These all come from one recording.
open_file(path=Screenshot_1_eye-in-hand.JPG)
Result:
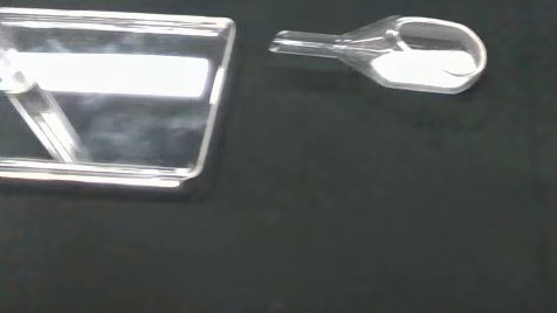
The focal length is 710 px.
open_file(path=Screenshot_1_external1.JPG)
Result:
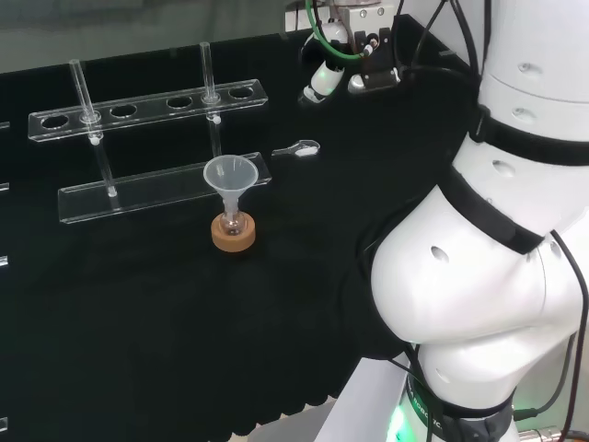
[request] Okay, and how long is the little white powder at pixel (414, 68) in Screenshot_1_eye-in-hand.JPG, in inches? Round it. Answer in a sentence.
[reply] The span of the little white powder at pixel (414, 68) in Screenshot_1_eye-in-hand.JPG along its longest direction is 2 inches.
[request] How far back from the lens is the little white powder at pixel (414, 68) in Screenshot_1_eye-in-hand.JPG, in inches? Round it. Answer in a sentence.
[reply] From the lens, the little white powder at pixel (414, 68) in Screenshot_1_eye-in-hand.JPG is about 14 inches away.
